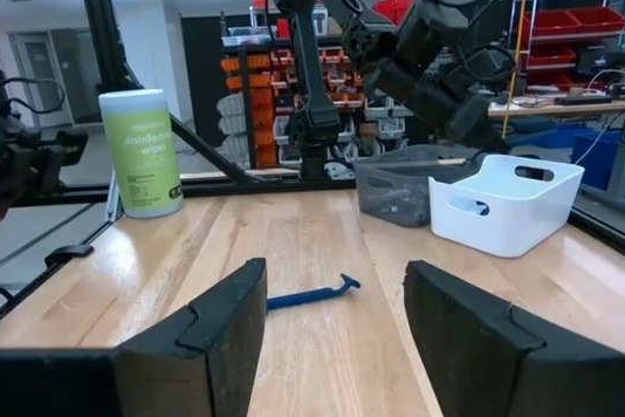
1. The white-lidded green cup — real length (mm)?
208 mm
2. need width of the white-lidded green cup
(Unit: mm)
99 mm
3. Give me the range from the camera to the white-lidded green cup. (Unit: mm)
588 mm
